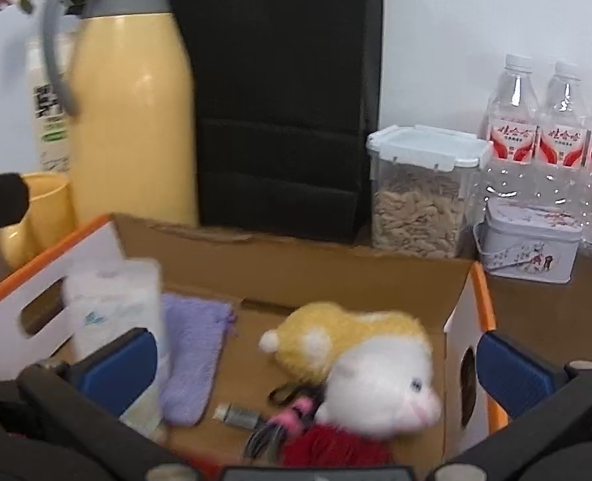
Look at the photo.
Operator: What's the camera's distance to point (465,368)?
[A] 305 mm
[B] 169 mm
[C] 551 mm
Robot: [A] 305 mm
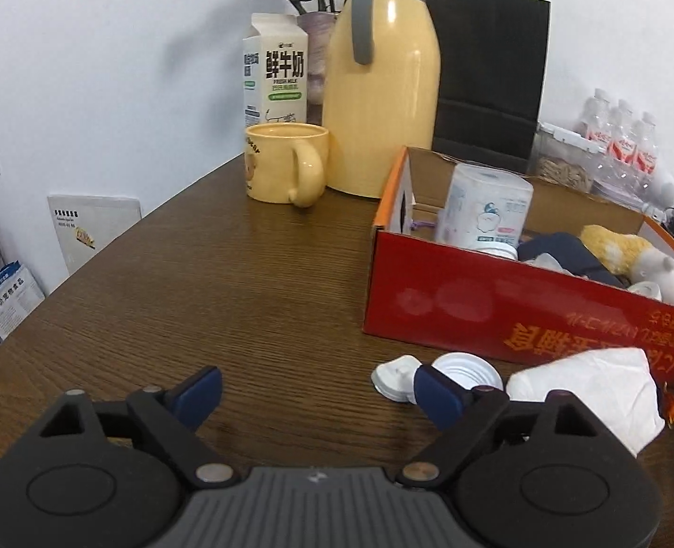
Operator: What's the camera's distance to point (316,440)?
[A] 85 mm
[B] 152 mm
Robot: [B] 152 mm
